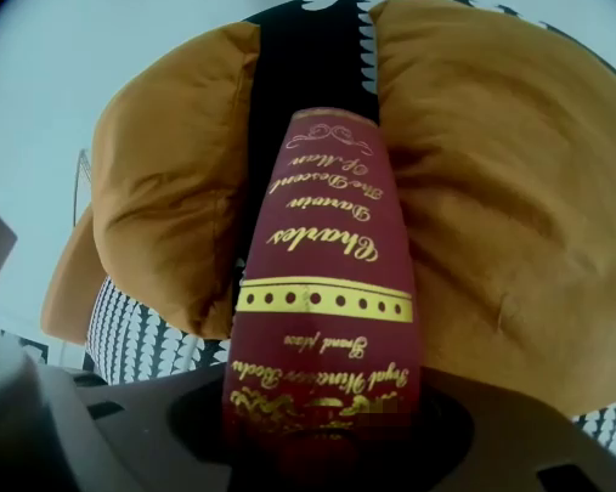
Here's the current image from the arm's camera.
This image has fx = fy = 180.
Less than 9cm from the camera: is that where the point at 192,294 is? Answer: Nope.
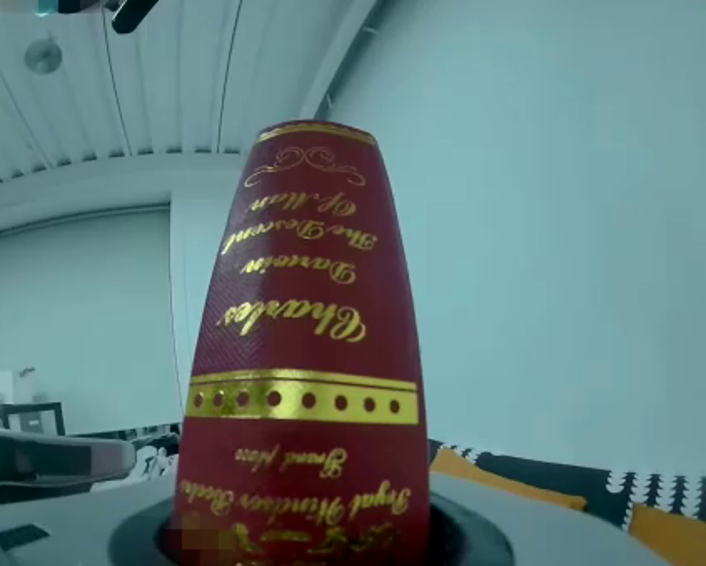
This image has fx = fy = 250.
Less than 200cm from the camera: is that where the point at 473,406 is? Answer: Yep.
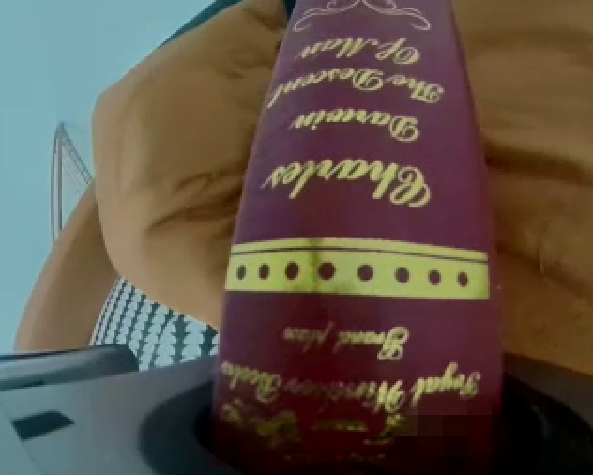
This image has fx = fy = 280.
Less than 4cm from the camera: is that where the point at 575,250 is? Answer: Nope.
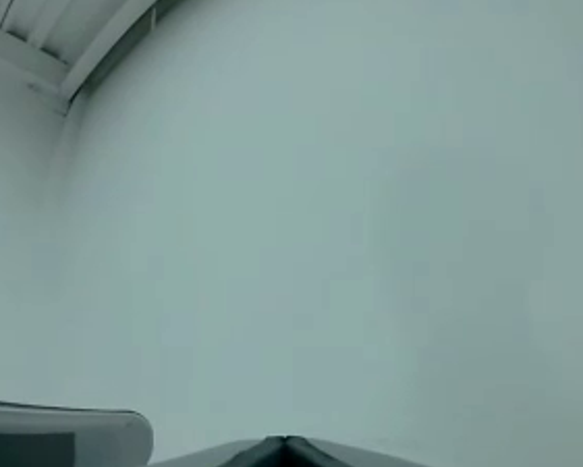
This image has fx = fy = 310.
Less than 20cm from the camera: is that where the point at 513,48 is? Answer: Nope.
